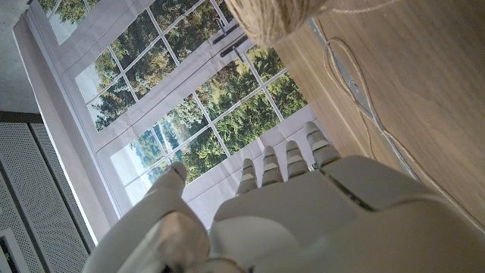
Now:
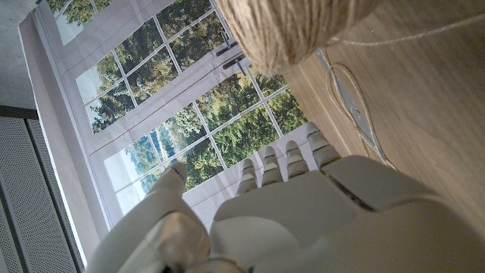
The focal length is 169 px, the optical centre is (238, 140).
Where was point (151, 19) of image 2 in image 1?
[145, 11]
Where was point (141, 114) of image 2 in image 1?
[142, 108]
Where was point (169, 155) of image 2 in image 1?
[173, 147]
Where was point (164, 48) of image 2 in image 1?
[160, 40]
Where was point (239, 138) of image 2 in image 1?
[241, 125]
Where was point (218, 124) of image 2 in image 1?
[219, 113]
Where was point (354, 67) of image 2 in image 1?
[350, 39]
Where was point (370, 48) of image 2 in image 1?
[364, 18]
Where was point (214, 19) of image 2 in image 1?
[208, 6]
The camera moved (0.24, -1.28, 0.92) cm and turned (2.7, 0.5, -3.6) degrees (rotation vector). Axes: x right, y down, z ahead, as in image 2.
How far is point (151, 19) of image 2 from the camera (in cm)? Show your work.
Same point in image 1: (145, 11)
Lens distortion: small, but non-square pixels can throw off triangulation
Depth ≈ 60.6 cm
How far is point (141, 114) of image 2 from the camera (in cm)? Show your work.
Same point in image 1: (142, 108)
Lens distortion: small
Corrected for the turn = (142, 108) rotated by (-2.7, -0.5, 3.6) degrees = (143, 110)
Disparity in y = 110 − 114 = -4 px, too small to triangulate
Depth ≈ 60.1 cm
